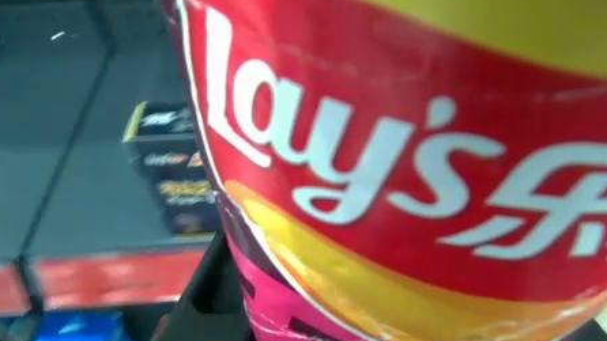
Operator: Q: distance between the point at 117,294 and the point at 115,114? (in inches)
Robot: 7.4 inches
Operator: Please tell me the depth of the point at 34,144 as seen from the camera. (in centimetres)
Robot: 43.9 centimetres
